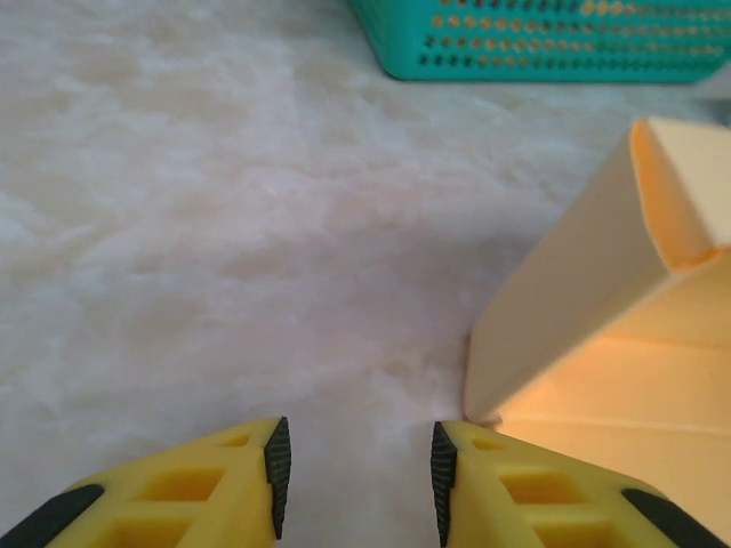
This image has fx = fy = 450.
Lining up the fingers on the teal basket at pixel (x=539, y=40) means moving them 116 millimetres to the right and 84 millimetres up.
The forward offset of the paper box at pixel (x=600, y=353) from the gripper's fingertips along the approach axis is 85 millimetres.
With the gripper as reference, the paper box sits to the right.
Along the gripper's pointing direction, the teal basket lies ahead of the fingertips by 261 millimetres.
